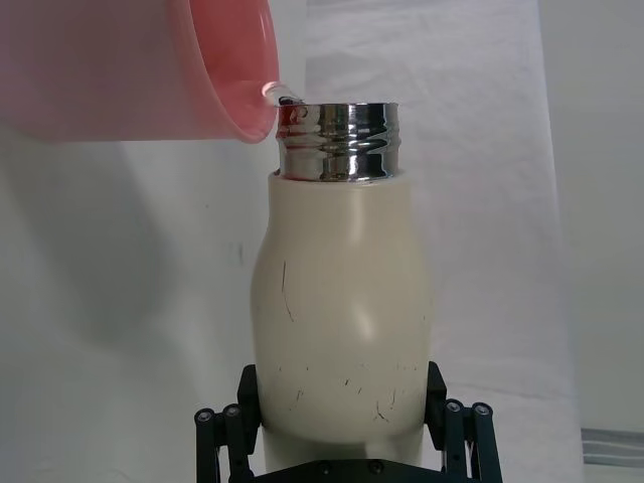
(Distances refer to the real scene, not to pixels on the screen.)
Operator: If I drew a straight line from the point at (214, 242) to the point at (320, 276), how long would it be? Reply in plain English.
Robot: The actual distance between the point at (214, 242) and the point at (320, 276) is close to 0.151 m.
Operator: Check which of the point at (214, 242) and the point at (338, 466) is farther from the camera. Reply in plain English.
Robot: Between the point at (214, 242) and the point at (338, 466), the greater distance from the camera belongs to the point at (214, 242).
Operator: Verify: the point at (320, 276) has smaller depth from the camera than the point at (602, 127). Return a boolean.
Robot: True
